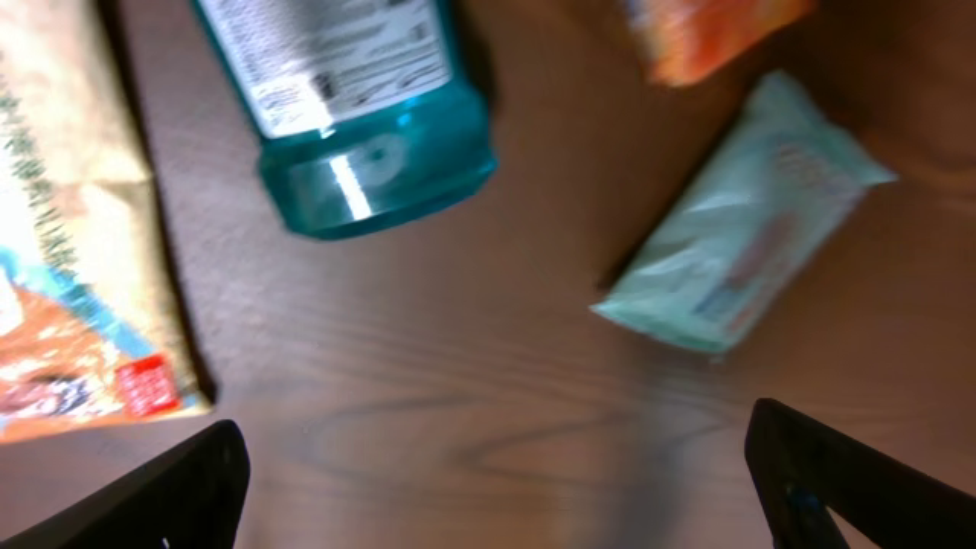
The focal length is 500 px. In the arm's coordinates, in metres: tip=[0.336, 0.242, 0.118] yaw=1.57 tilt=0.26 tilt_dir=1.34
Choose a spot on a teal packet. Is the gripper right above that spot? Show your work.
Teal packet: pixel (787, 176)
Where the gripper would land: (407, 215)
Error right in the picture ≈ 0.159 m
Error up in the picture ≈ 0.014 m
Picture right, in the arm's axes = (cos(yaw), sin(yaw)) = (cos(1.57), sin(1.57)) = (0.001, 1.000)
Picture up, in the arm's axes = (-sin(yaw), cos(yaw)) = (-1.000, 0.001)
Move = error right × picture right + error up × picture up = 0.159 × (0.001, 1.000) + 0.014 × (-1.000, 0.001) = (-0.014, 0.159) m
Goal = tip + move = (0.336, 0.242) + (-0.014, 0.159) = (0.322, 0.401) m
Length of the move = √((-0.014)² + 0.159²) = 0.160 m
Lined up (within 0.02 m)? 0.160 ≥ 0.02, so no
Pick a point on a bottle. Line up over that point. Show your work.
Bottle: pixel (368, 109)
Where the gripper would land: (407, 215)
Error right in the picture ≈ -0.013 m
Error up in the picture ≈ 0.050 m
Picture right, in the arm's axes = (cos(yaw), sin(yaw)) = (cos(1.57), sin(1.57)) = (0.001, 1.000)
Picture up, in the arm's axes = (-sin(yaw), cos(yaw)) = (-1.000, 0.001)
Move = error right × picture right + error up × picture up = -0.013 × (0.001, 1.000) + 0.050 × (-1.000, 0.001) = (-0.050, -0.013) m
Goal = tip + move = (0.336, 0.242) + (-0.050, -0.013) = (0.286, 0.229) m
Length of the move = √((-0.050)² + (-0.013)²) = 0.052 m
Lined up already (within 0.02 m)? 0.052 ≥ 0.02, so no
